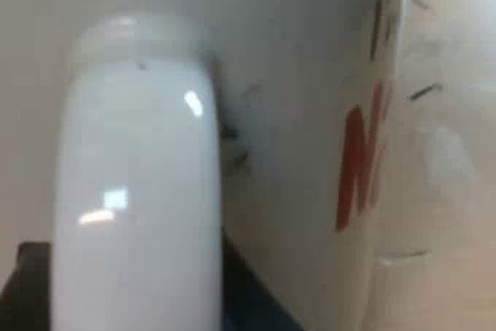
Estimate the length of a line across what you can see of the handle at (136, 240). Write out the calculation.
Actual span ≈ 1.7 cm
Edge pixels: (53, 240), (221, 240)
Apparent span = 221 − 53 = 168 px
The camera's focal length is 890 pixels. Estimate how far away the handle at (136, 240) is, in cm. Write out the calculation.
Depth = focal length × actual span ÷ apparent span = 890 × 1.7 ÷ 168 = 9.0 cm
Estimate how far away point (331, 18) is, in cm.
12.4
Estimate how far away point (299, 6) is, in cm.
11.9
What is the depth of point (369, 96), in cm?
14.1
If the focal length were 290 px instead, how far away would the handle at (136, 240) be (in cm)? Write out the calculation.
Depth = focal length × actual span ÷ apparent span = 290 × 1.7 ÷ 168 = 2.9 cm
